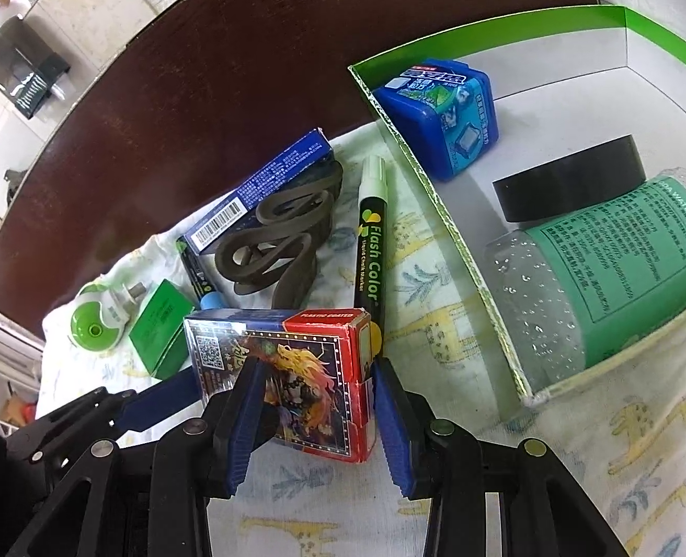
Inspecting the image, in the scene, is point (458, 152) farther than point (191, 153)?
No

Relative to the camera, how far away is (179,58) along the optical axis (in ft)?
0.507

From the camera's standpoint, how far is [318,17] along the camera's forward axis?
15.4 cm

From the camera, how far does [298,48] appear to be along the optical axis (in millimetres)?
169

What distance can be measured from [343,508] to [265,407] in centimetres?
6.1

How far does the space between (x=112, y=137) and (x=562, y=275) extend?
28.2 centimetres

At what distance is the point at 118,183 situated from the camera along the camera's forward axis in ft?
0.706

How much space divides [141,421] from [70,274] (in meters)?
0.283

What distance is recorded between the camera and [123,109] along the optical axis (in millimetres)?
170

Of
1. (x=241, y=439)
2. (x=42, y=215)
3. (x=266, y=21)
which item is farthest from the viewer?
(x=42, y=215)

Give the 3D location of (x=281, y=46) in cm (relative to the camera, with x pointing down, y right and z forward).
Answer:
(-15.1, -3.6, 16.6)

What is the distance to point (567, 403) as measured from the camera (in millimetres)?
103

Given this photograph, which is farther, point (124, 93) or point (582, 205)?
point (124, 93)

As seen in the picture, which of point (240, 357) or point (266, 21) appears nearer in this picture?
point (240, 357)

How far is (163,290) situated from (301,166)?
144 millimetres

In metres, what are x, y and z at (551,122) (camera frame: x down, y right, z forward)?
(-0.110, 0.151, 0.174)

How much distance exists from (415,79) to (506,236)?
0.122 meters

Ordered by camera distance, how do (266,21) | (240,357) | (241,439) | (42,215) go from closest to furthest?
1. (241,439)
2. (240,357)
3. (266,21)
4. (42,215)

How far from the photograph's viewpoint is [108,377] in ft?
0.778

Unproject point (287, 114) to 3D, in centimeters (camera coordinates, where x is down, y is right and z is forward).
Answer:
(-11.8, -3.8, 20.7)

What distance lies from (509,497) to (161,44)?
0.276m

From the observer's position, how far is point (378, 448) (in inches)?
5.06

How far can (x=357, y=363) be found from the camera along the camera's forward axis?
106mm
